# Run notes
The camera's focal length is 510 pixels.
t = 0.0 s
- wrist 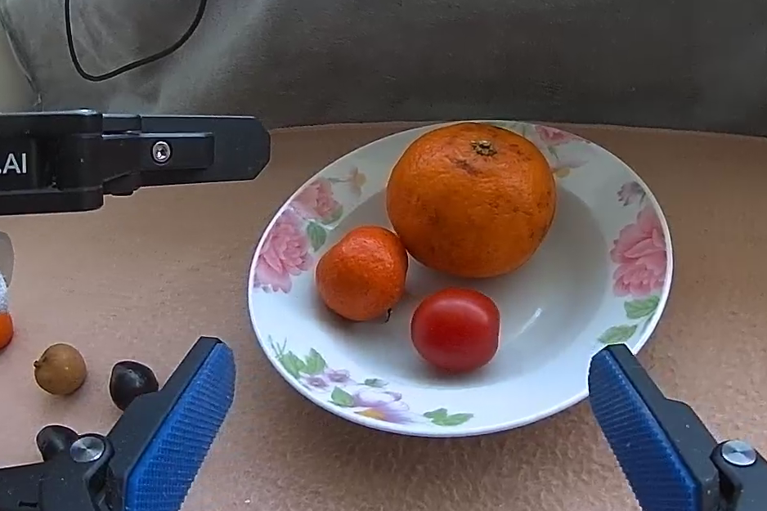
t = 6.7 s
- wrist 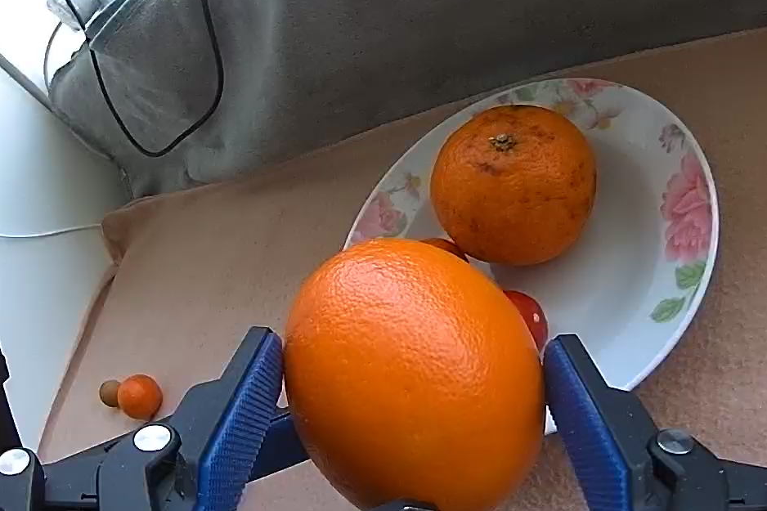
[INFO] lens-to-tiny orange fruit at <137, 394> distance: 0.324 m
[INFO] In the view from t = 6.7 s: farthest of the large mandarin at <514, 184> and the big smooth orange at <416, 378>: the large mandarin
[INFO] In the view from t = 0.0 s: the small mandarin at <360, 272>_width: 0.039 m
